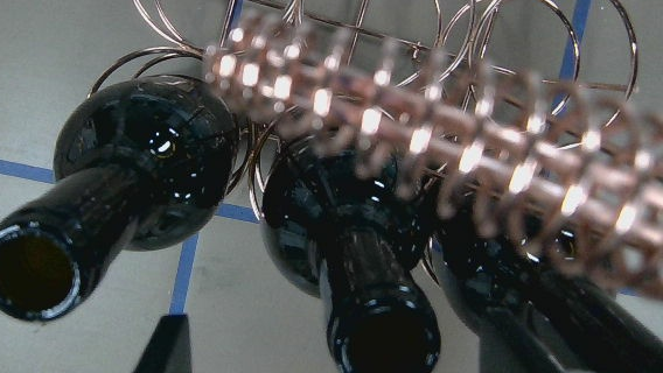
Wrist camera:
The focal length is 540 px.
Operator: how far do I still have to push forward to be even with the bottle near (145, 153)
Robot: roughly 42 millimeters
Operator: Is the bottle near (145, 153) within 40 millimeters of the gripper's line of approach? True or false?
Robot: false
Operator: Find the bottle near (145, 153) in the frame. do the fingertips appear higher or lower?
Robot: lower
